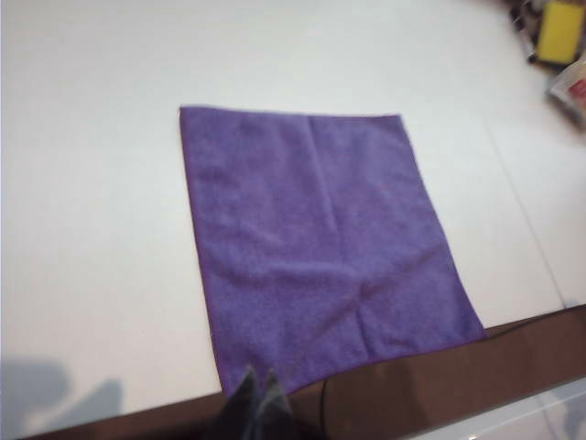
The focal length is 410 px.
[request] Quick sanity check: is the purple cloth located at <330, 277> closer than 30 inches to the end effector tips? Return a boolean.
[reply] True
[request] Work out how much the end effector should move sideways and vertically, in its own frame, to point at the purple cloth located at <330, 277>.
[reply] Right by 1.4 inches, down by 6.4 inches
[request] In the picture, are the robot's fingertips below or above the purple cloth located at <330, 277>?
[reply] Below
